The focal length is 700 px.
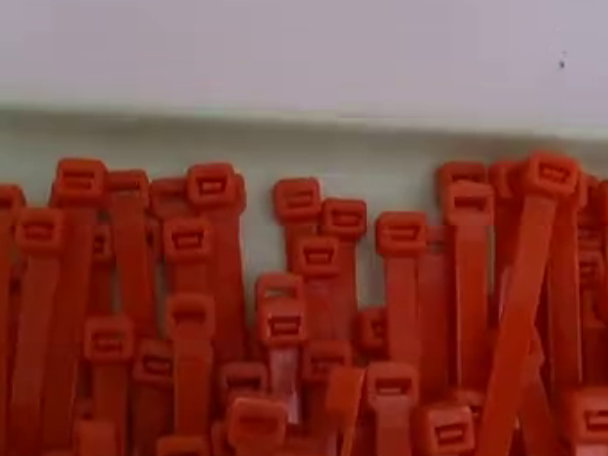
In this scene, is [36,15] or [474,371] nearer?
[474,371]

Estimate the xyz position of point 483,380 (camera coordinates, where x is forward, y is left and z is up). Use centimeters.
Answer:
(12.7, -3.2, -2.8)

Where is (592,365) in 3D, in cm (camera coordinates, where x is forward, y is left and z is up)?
(13.4, -5.4, -2.6)

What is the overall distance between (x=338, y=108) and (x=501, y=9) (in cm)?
4.8

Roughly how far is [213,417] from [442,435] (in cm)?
4.0

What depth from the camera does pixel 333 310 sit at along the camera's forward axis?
0.136 meters

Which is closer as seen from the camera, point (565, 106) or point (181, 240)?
point (181, 240)

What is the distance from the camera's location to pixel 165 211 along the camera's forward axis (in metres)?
0.137

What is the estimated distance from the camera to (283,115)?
0.143 meters

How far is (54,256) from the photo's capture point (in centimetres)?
12.6

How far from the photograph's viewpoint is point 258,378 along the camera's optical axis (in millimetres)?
125

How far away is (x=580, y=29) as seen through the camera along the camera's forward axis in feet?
0.567

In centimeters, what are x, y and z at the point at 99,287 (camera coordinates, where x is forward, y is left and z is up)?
(13.1, 3.9, -1.1)

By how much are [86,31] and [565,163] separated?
102 millimetres

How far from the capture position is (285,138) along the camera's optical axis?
145 mm

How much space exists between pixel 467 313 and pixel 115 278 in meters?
0.067

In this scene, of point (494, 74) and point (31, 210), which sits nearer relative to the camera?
point (31, 210)

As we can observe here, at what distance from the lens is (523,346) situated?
0.417ft

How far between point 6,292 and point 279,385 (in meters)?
0.054

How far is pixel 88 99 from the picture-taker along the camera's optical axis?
13.9cm

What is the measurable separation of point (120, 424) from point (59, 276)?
0.099 ft
